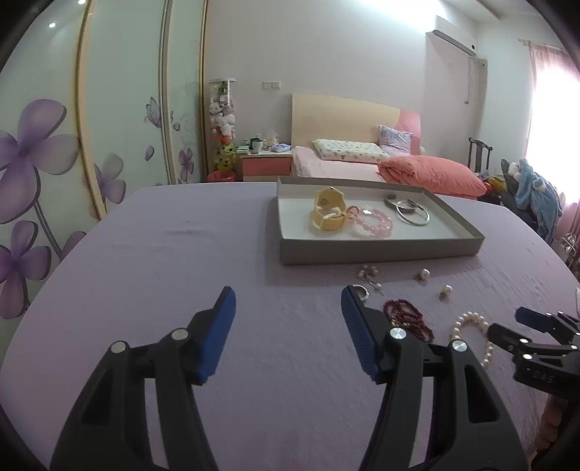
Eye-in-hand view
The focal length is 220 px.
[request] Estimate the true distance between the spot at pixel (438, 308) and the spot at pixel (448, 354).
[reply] Approximately 0.173 m.
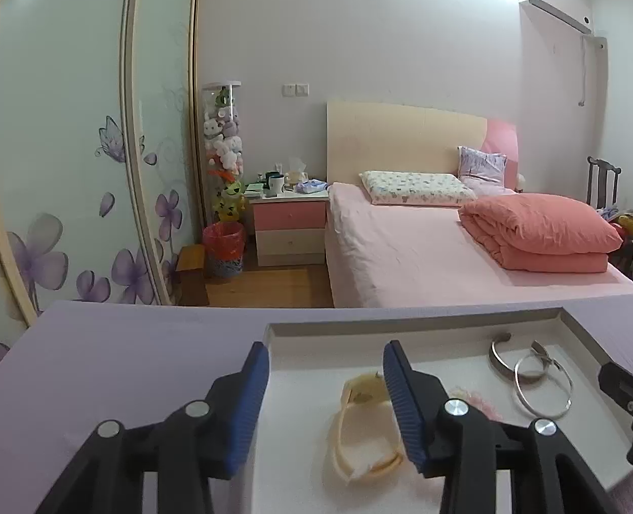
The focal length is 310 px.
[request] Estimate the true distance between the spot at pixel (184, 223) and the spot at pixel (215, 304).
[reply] Approximately 0.561 m.
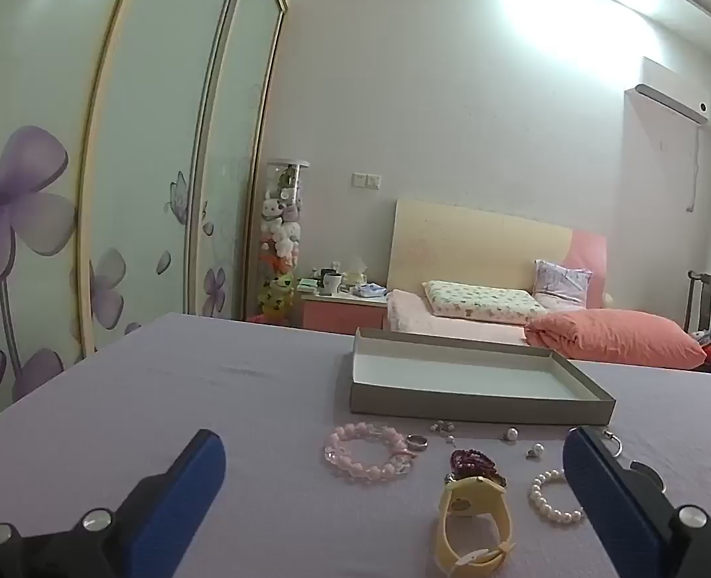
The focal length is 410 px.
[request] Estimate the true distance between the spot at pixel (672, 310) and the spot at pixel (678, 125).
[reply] Approximately 1.537 m.
